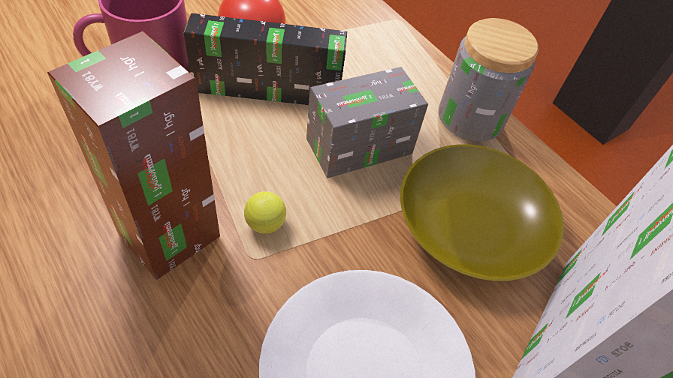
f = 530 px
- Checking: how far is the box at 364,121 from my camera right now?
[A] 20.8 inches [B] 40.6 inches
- [A]
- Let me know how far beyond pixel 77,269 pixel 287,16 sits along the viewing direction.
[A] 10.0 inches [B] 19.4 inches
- [A]
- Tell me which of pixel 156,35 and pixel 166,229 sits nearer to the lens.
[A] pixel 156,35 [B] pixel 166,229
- [B]
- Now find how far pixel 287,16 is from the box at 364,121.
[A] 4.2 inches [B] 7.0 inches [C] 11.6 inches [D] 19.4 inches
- [C]
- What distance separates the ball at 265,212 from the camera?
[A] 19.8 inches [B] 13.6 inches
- [A]
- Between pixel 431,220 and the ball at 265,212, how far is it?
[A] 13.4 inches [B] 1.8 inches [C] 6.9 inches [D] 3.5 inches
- [C]
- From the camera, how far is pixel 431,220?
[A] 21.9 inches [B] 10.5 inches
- [A]
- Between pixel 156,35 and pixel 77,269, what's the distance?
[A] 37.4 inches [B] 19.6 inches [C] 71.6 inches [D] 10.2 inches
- [D]
